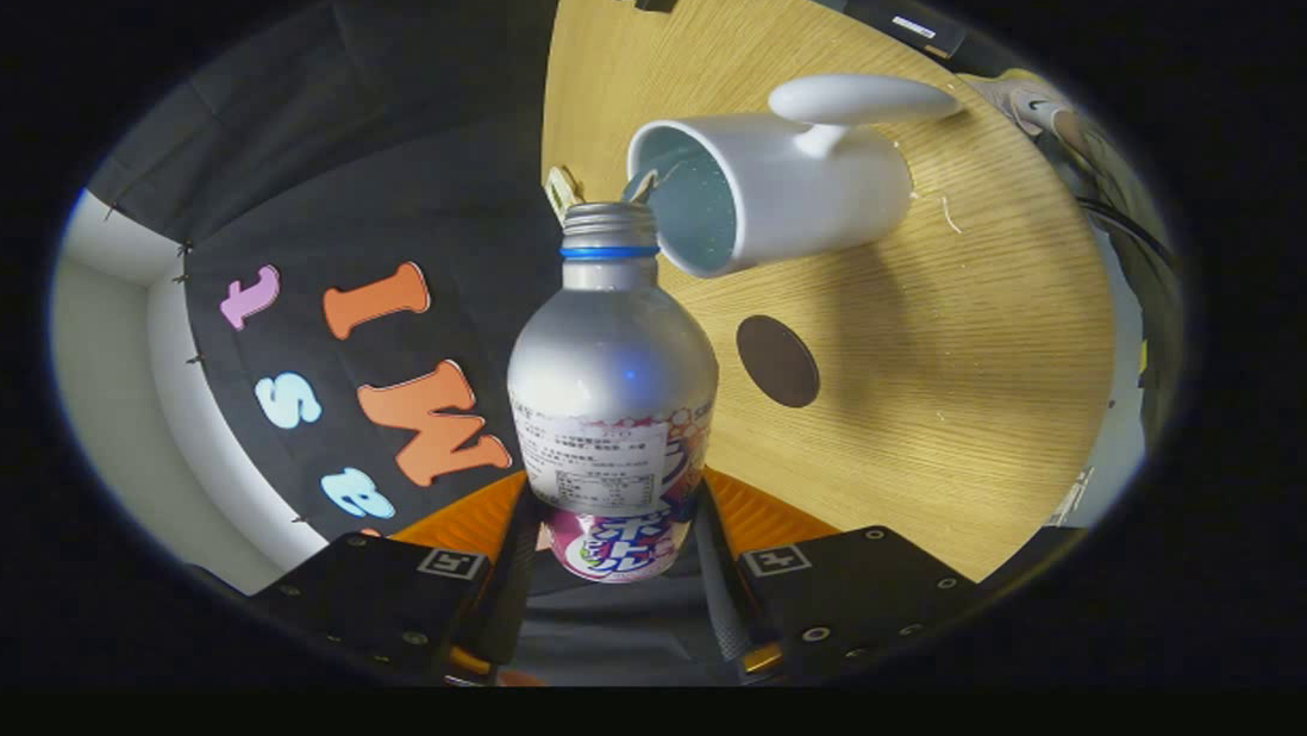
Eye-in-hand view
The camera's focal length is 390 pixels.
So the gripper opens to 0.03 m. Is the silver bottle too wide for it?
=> Yes.
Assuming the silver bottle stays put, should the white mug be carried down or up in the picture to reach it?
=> Down.
